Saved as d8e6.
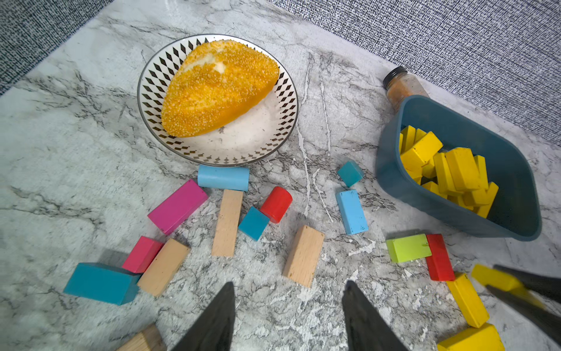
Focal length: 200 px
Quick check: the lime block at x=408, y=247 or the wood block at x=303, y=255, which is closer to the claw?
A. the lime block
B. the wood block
B

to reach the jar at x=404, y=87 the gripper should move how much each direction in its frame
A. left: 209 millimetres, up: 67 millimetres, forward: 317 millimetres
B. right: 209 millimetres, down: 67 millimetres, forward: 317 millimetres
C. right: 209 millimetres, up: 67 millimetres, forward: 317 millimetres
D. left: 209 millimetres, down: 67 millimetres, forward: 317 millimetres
C

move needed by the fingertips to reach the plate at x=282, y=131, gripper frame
left: 6 millimetres, up: 19 millimetres, forward: 212 millimetres

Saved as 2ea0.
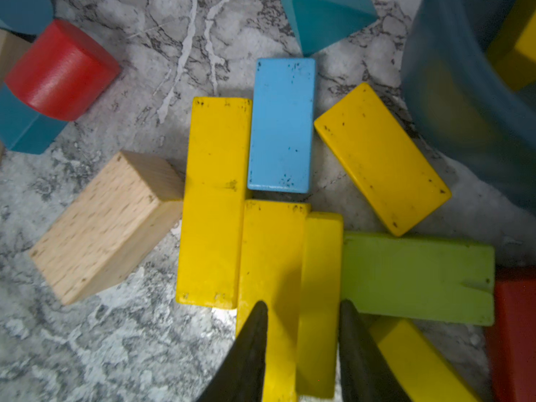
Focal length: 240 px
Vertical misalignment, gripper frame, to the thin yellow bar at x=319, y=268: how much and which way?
up: 17 millimetres

